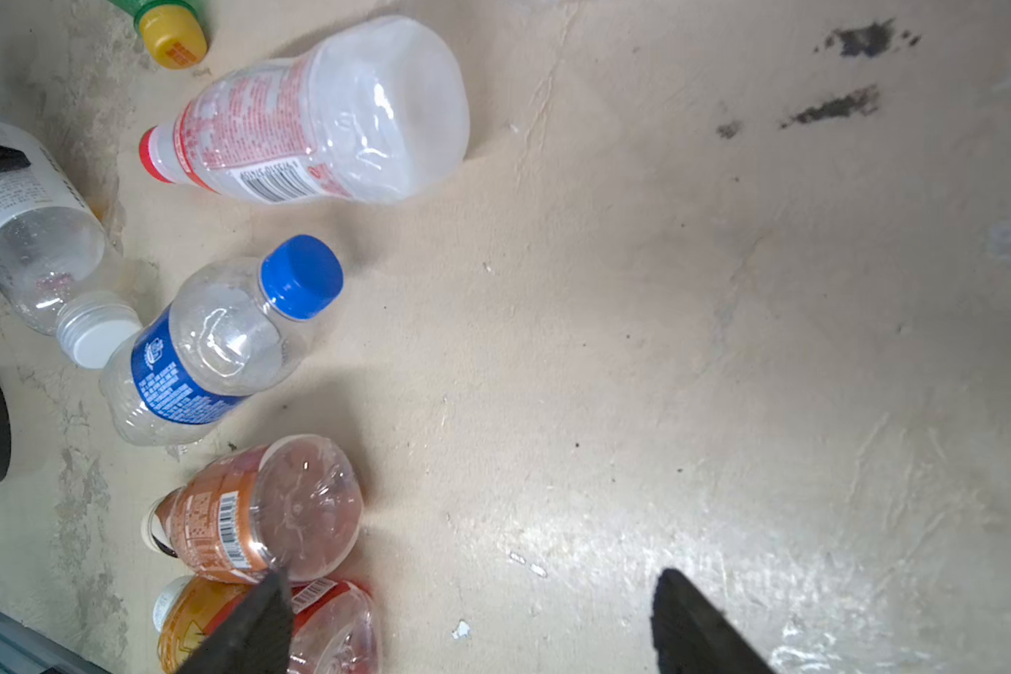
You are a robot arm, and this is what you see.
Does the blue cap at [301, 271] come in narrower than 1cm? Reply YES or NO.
NO
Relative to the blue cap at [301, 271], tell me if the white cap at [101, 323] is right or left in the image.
Left
